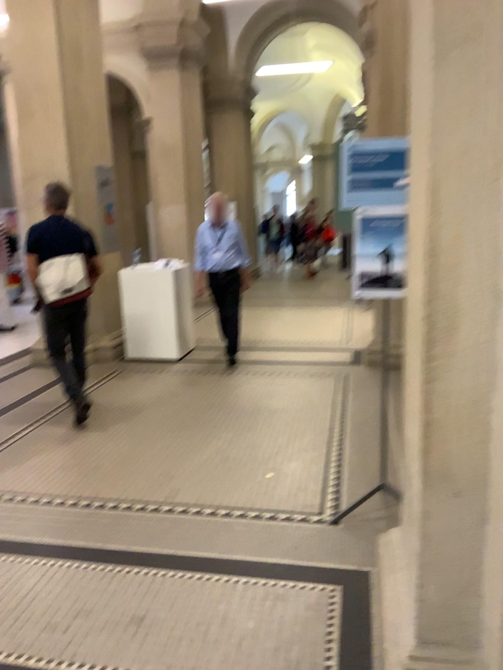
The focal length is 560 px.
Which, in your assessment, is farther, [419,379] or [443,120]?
[419,379]

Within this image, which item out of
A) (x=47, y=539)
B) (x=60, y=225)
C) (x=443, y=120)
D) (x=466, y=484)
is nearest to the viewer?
(x=443, y=120)

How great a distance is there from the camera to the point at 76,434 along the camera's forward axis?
13.1 feet

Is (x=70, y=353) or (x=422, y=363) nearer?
(x=422, y=363)

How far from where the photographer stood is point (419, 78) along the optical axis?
1.38 metres

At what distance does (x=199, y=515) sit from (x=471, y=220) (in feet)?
6.81

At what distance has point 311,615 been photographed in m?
2.12

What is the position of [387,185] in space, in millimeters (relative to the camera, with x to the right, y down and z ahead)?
(616, -671, 2551)

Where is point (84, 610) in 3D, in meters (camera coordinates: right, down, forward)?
(-0.66, 1.08, 2.19)

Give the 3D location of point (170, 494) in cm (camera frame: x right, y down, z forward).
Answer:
(-45, 89, 307)

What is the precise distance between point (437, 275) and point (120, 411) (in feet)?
11.5

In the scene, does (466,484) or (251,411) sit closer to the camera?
(466,484)

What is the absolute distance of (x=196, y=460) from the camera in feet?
11.5

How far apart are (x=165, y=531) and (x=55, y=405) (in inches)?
88.1

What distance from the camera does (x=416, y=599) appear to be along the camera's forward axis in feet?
5.18

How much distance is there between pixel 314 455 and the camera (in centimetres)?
352

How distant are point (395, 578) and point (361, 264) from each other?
4.53ft

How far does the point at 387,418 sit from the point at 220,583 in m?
2.06

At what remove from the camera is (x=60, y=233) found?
4113mm

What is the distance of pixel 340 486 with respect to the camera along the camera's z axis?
3.08 metres

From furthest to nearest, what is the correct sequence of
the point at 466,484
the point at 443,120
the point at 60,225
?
the point at 60,225, the point at 466,484, the point at 443,120

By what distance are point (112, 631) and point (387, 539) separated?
1.08m

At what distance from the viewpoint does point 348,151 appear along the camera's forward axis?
2.56m
